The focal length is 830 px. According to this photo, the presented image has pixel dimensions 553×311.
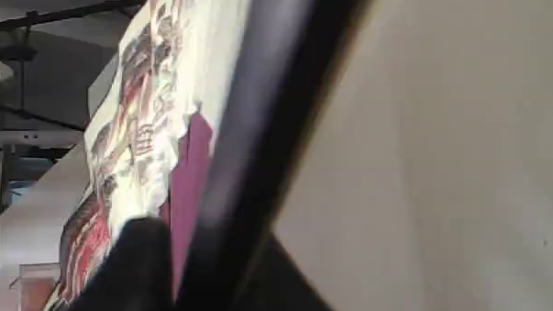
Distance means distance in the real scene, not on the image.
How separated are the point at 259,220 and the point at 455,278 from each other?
35.4cm

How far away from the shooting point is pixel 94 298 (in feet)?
0.30

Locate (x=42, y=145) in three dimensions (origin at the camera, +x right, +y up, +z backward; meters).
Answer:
(-0.874, 0.034, -3.063)

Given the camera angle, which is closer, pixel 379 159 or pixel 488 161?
pixel 488 161

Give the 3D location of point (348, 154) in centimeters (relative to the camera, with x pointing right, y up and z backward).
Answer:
(4.3, 0.1, -51.2)

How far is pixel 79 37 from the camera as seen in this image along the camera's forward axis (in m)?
2.69

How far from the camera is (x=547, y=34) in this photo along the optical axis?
0.35 m

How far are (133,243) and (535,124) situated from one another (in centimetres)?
28.6

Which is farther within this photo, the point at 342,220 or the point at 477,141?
the point at 342,220

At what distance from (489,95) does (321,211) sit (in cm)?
18.7

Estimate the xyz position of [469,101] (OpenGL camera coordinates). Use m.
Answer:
(0.090, 0.026, -0.400)

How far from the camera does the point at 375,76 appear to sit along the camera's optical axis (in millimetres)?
478

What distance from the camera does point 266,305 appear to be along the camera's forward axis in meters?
0.09

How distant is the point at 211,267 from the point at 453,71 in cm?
33.6

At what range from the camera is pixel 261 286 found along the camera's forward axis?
94 millimetres

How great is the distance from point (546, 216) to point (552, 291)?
30mm

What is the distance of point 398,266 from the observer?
1.539 feet

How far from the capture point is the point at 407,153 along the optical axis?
45.3 centimetres

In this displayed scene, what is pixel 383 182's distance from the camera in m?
0.48

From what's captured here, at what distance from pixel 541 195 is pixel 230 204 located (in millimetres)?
302
